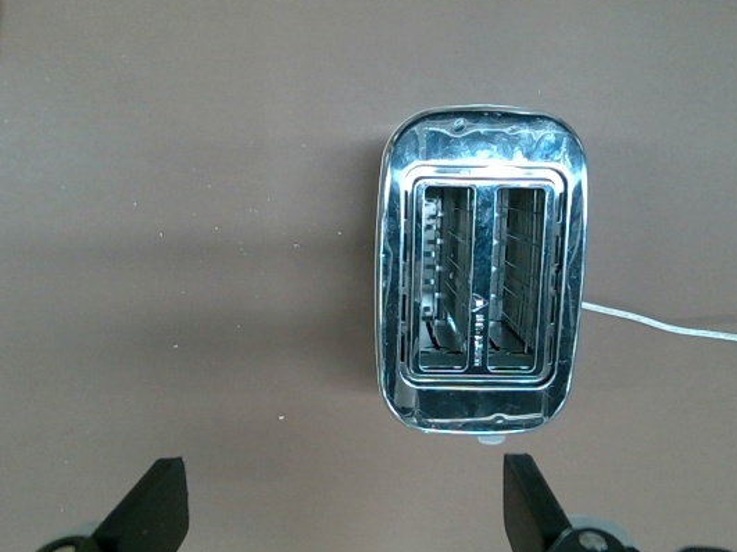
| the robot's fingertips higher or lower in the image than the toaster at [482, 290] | lower |
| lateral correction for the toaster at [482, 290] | right |
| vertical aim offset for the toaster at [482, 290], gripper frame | 17 mm up |
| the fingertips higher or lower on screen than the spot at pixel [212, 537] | higher |
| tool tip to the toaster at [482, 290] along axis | 239 mm |
